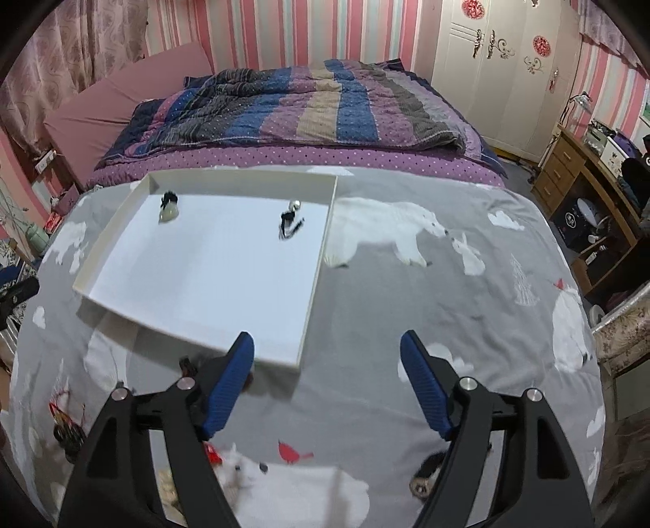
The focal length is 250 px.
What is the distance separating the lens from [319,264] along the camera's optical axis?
265 mm

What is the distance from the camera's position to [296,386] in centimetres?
20.3

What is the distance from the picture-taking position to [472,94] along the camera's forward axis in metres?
1.537

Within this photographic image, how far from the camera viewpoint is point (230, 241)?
0.953 ft

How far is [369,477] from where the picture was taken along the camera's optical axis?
6.09 inches

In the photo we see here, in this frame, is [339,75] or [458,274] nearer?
[458,274]

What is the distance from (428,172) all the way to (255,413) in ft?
3.075

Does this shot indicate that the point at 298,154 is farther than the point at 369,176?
Yes

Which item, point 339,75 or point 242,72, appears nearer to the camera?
point 242,72

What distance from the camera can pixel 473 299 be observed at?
0.249 metres

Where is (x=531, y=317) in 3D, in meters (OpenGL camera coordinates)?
(0.260, -0.064, -0.231)

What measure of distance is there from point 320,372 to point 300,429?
0.056 meters

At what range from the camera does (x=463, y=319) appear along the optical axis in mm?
237

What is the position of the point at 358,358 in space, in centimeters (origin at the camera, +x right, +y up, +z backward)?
(3.0, -8.5, -21.9)

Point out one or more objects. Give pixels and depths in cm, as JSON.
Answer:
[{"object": "black tassel", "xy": [168, 209], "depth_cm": 30.7}]

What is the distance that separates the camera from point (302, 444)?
6.83 inches

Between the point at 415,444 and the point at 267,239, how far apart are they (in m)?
0.271

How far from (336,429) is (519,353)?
0.218m
